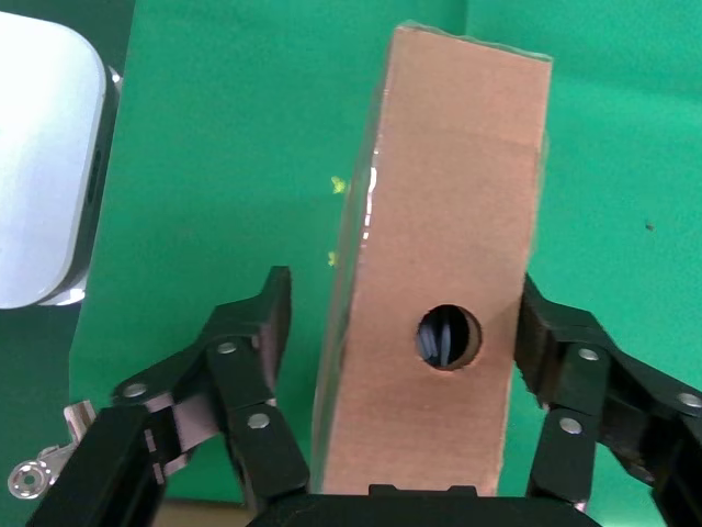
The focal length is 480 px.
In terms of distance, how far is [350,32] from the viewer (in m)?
0.384

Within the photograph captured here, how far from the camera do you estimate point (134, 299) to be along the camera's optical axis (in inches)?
14.71

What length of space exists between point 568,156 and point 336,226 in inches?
7.77

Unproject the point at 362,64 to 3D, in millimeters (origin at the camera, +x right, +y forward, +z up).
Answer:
(10, 383, 159)

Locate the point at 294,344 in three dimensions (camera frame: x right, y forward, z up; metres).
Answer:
(-0.043, 0.373, -0.063)

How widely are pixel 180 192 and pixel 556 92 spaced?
31.2cm

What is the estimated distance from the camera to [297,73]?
38.2cm

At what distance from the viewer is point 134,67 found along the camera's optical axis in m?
0.382

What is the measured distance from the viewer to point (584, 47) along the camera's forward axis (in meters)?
0.385

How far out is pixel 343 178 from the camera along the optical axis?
37.8cm

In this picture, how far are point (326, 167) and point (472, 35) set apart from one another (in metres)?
0.161

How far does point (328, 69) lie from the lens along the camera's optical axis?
1.254 feet

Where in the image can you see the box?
(440, 220)

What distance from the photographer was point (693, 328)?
0.375 meters

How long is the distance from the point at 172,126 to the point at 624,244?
0.373 m
